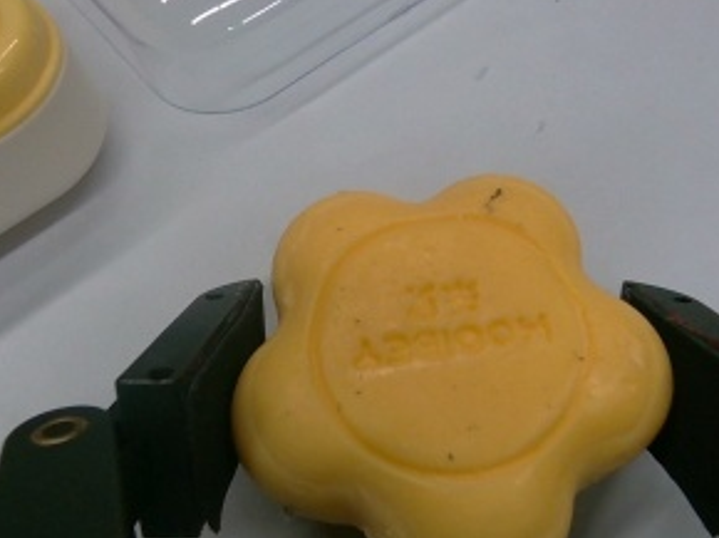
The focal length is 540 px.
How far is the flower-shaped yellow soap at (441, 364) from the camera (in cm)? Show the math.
Real span ≈ 5.2 cm
Edge pixels: (276, 267), (618, 468)
Span in pixels = √((618 − 276)² + (468 − 267)²) = 397 px
Depth = focal length × real span ÷ span in pixels = 540 × 5.2 ÷ 397 = 7.1 cm
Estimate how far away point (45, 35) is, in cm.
10.3
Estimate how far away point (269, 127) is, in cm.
13.4
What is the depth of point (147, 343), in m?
0.11
